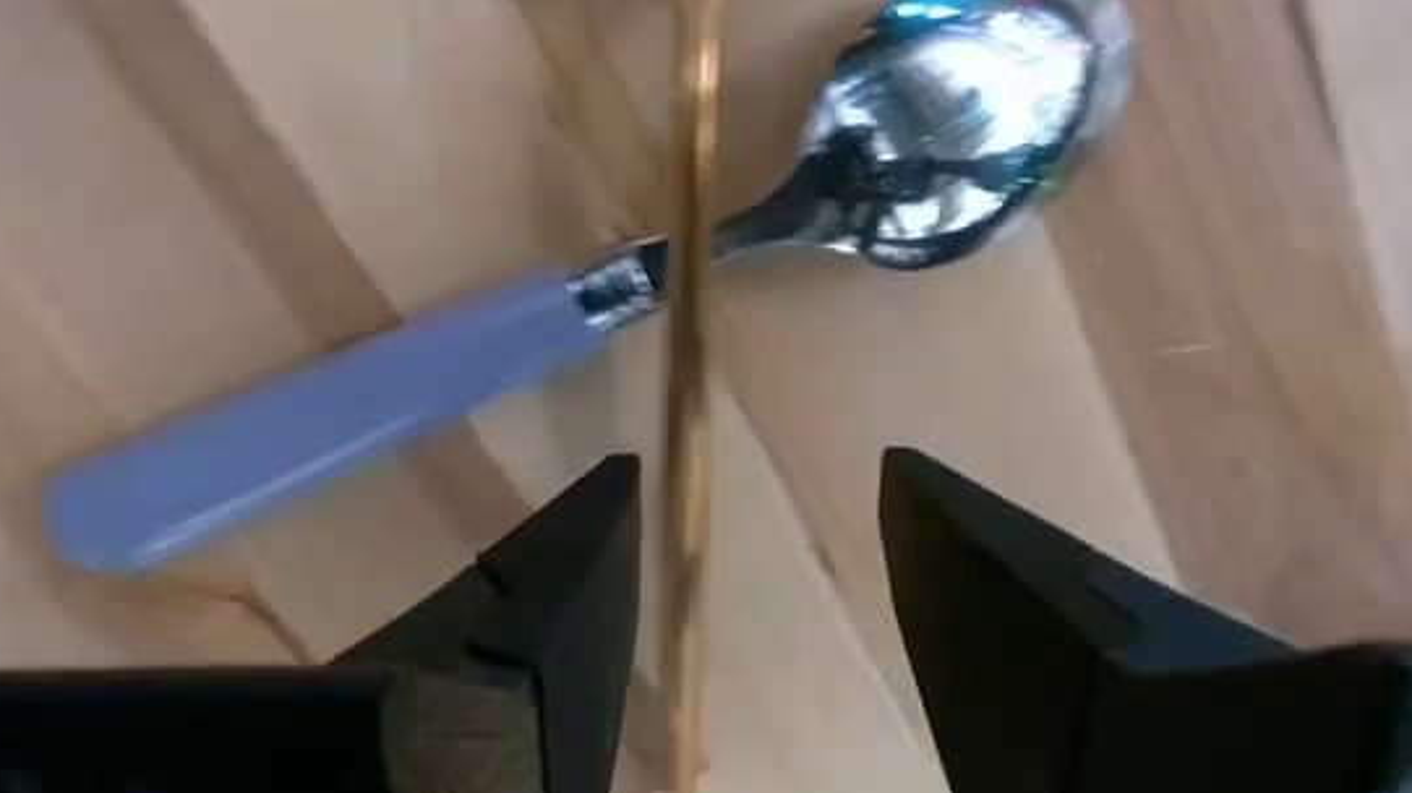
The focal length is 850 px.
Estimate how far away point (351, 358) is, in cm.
11.4
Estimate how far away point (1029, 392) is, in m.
0.13
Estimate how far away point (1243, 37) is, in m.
0.11
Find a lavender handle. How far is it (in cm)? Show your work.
Pixel: (332, 423)
Edge pixels: (56, 540), (578, 305)
Span in pixels = sqrt((578 - 56)**2 + (540 - 305)**2) = 572 px
Real span ~ 8.2 cm
Distance from the camera = focal length * real span / span in pixels = 850 * 8.2 / 572 = 12.2 cm
